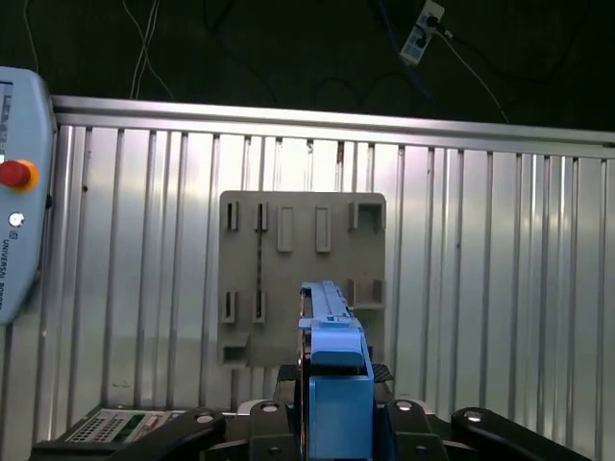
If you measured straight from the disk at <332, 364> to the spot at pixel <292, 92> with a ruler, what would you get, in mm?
1331 mm.
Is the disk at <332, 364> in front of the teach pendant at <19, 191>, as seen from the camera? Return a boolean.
True
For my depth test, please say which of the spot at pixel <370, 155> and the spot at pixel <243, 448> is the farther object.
The spot at pixel <370, 155>.
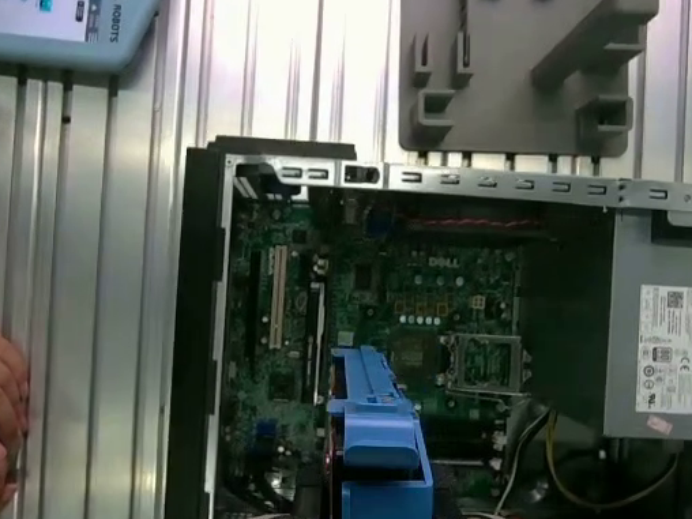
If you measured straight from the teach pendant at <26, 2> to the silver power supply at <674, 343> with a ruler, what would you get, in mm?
552 mm.
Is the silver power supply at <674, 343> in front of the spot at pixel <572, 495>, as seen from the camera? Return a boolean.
True
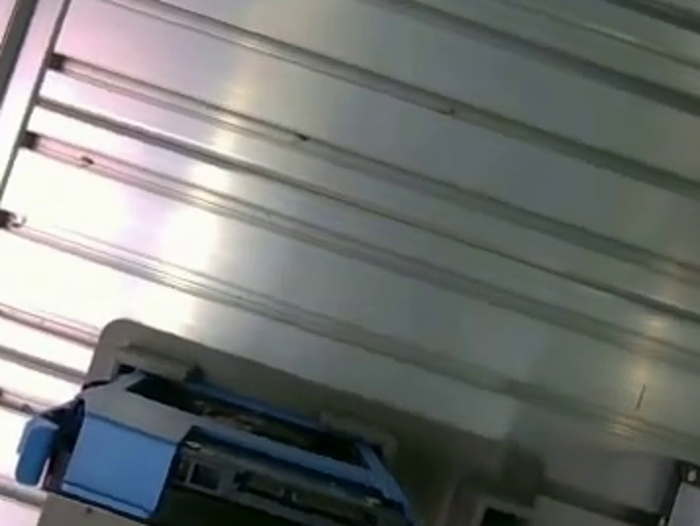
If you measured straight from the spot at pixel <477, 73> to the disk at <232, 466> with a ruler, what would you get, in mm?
246 mm.
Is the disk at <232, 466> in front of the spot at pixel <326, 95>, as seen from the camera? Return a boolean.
True
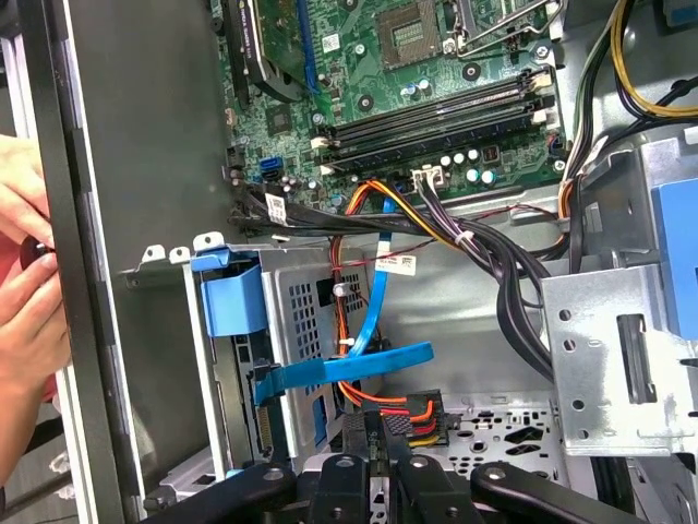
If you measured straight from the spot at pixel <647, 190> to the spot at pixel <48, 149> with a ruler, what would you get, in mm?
257 mm.
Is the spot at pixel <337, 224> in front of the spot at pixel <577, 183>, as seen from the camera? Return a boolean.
False
